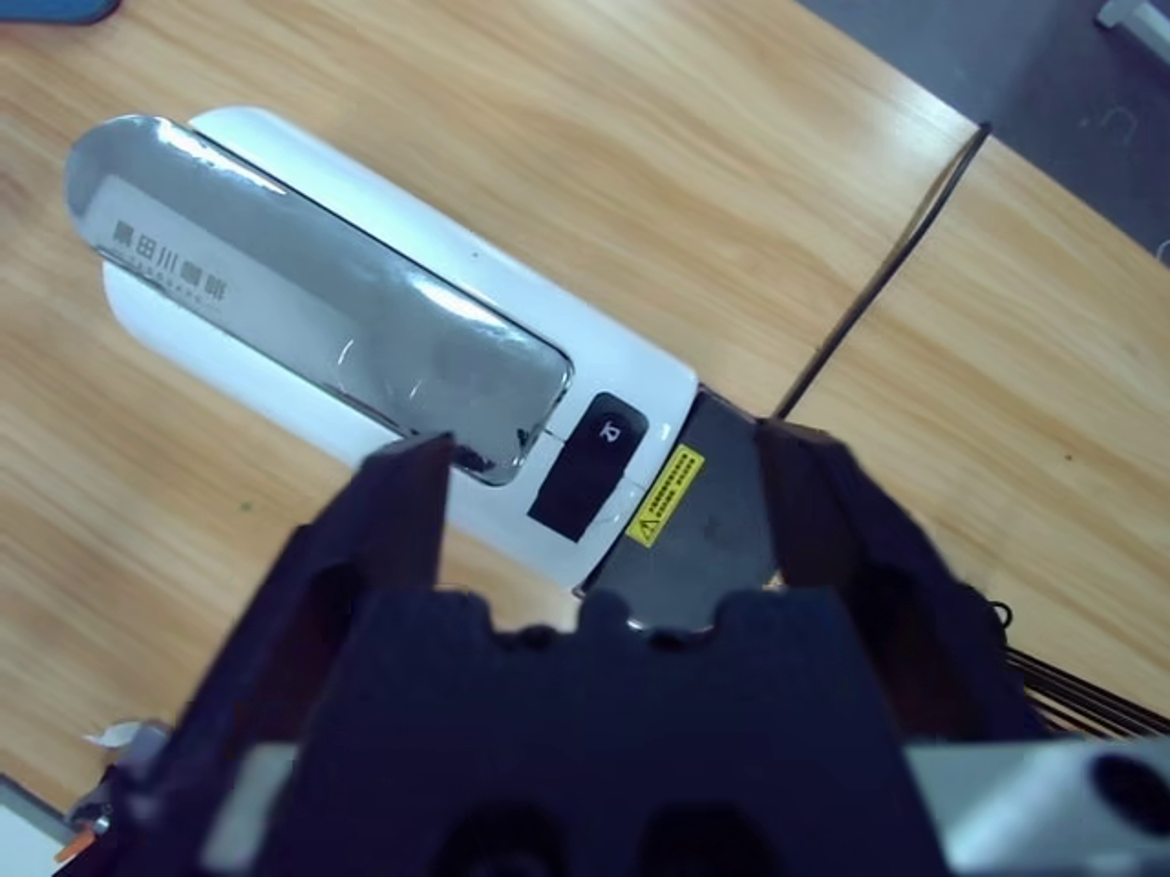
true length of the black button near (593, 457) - 4.8 cm
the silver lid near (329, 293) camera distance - 17.1 cm
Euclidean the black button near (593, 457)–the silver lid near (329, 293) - 9.8 cm
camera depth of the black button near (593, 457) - 17.4 cm
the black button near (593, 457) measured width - 2.1 cm
